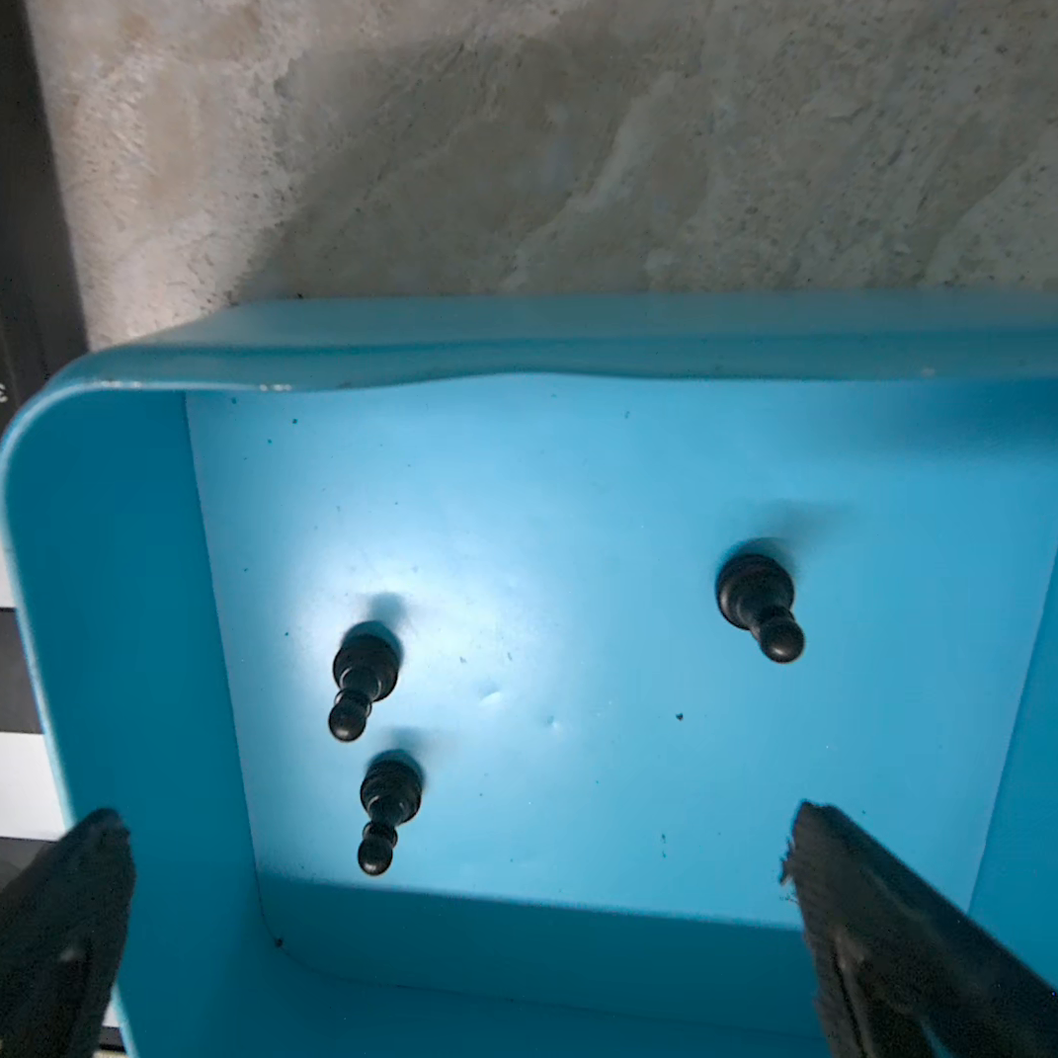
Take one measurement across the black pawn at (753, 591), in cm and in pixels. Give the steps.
Physical size: about 2.2 cm
Endpoints: (725, 566), (804, 639)
Apparent size = sqrt((804 - 725)^2 + (639 - 566)^2) = 108 px
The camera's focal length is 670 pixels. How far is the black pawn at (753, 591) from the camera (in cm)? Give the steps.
Distance from the camera = focal length * physical size / apparent size = 670 * 2.2 / 108 = 13.6 cm
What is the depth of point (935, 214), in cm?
12.4
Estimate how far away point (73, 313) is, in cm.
14.6
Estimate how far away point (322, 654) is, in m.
0.17
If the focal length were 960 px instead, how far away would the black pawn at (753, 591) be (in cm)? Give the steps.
Distance from the camera = focal length * physical size / apparent size = 960 * 2.2 / 108 = 19.6 cm
